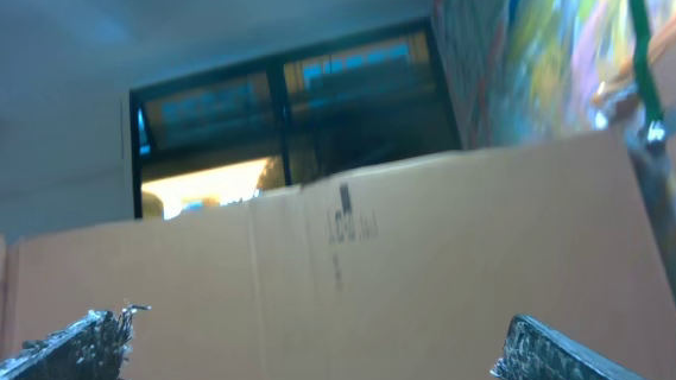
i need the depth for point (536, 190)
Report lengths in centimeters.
It's about 80.3 centimeters away.

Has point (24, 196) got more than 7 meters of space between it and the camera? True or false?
false

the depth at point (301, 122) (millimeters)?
That's 3063 millimeters.

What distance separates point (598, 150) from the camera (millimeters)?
791 millimeters.

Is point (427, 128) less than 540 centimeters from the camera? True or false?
true

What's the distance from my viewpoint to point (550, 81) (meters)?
Point (550, 81) sits about 1.208 meters away.

